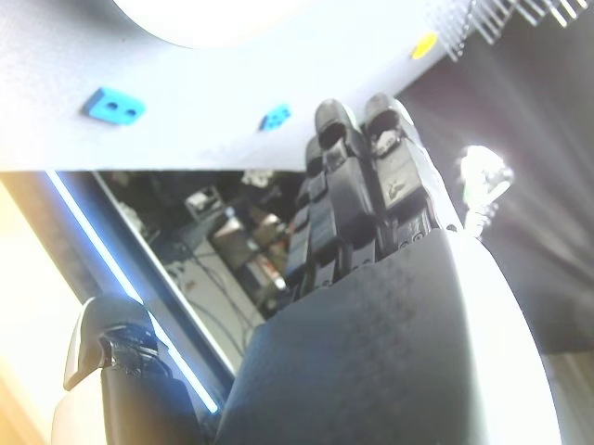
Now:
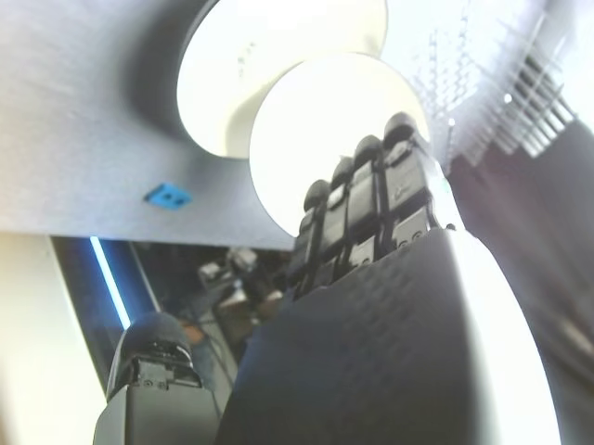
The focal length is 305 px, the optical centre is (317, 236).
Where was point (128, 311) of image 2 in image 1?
[113, 254]
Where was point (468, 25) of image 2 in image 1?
out of view
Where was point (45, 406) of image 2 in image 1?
[45, 357]
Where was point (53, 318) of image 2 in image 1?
[29, 268]
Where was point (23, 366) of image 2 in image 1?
[10, 321]
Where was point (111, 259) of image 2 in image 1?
[80, 198]
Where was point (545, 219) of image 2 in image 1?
[557, 108]
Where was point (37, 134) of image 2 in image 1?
out of view
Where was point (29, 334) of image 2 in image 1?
[6, 288]
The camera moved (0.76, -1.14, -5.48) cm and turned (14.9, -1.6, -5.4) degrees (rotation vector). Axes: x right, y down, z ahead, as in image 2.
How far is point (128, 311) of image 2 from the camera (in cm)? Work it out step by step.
Same point in image 1: (113, 254)
Lens distortion: small
Corrected for the turn = (113, 254) rotated by (-14.9, 1.6, 5.4) degrees = (112, 316)
Shift in x = 112 - 128 = -16 px
Pixels from centre = 112 - 317 = -205 px
Depth = (focal length * move right - pixels from centre * move ahead) / shift = (305 * 0.76 - (-205) * (-5.48)) / (-16) = (231.8 - 1123.4) / (-16) = -891.6 / (-16) = 55.7 cm
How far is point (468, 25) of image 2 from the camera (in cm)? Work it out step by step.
Same point in image 1: out of view, so can't triangulate
Estimated depth ~ 36.9 cm
